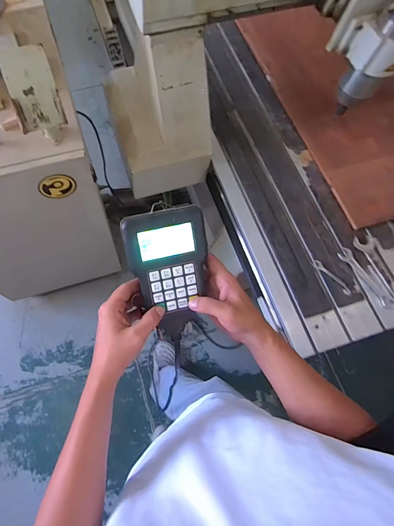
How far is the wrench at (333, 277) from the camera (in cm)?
83.4
